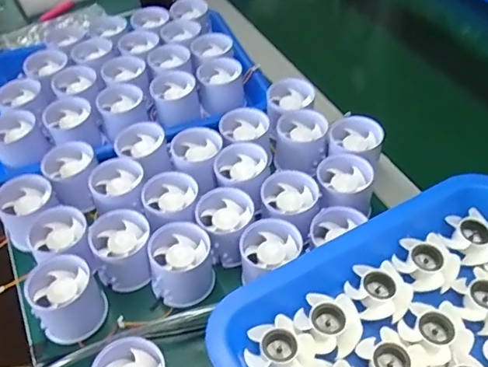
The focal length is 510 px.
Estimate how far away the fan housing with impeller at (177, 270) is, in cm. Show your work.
Opposite edges: (181, 221), (181, 308)
Real size ≈ 7.5 cm
Size in the image = 308 − 221 = 87 px
Distance = focal length × real size / size in the image = 510 × 7.5 / 87 = 44.0 cm
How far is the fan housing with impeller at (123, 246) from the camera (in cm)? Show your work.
Opposite edges: (121, 209), (121, 293)
Real size ≈ 7.5 cm
Size in the image = 293 − 209 = 84 px
Distance = focal length × real size / size in the image = 510 × 7.5 / 84 = 45.5 cm
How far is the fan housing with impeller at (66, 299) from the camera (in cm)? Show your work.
Opposite edges: (43, 261), (88, 337)
Real size ≈ 7.4 cm
Size in the image = √((88 − 43)² + (337 − 261)²) = 88 px
Distance = focal length × real size / size in the image = 510 × 7.4 / 88 = 42.9 cm
